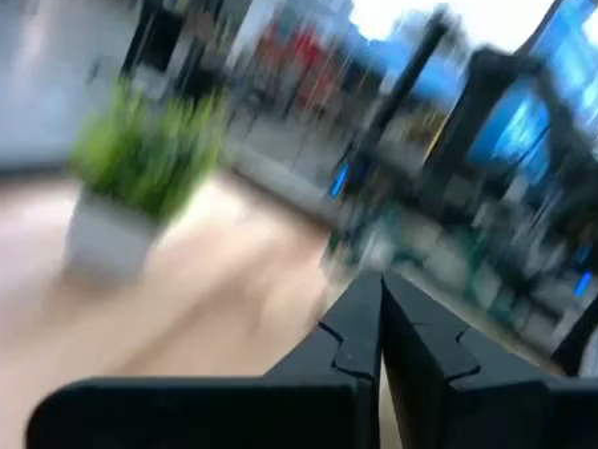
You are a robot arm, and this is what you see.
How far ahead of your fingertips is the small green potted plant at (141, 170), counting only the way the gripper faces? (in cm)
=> About 22.6 centimetres.
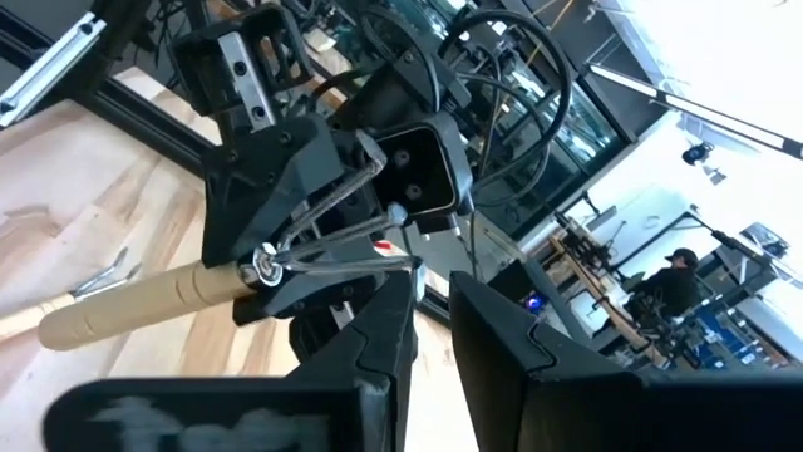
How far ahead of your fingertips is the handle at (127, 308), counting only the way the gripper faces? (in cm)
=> About 4.4 centimetres.
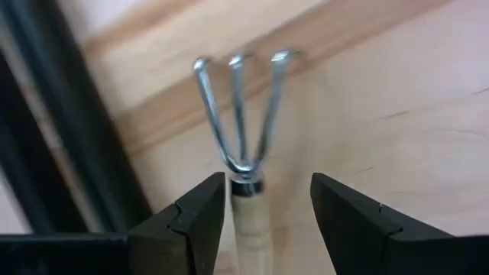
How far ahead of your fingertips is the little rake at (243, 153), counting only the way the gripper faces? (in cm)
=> About 3.1 centimetres.
